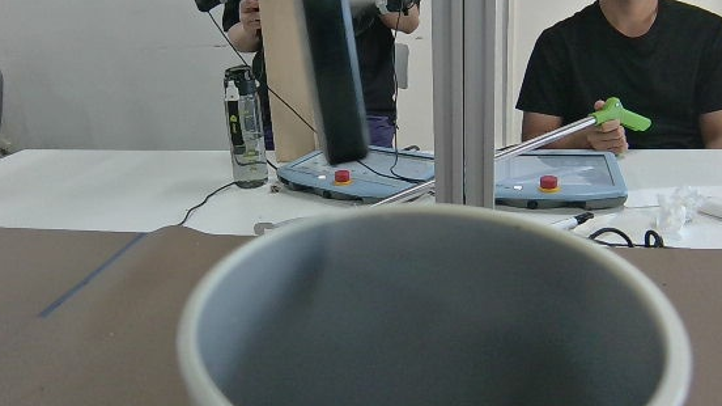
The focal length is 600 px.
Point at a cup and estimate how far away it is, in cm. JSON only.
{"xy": [441, 341], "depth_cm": 14.7}
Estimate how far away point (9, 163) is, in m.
1.485
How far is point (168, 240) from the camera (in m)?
0.733
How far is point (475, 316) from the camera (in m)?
0.145
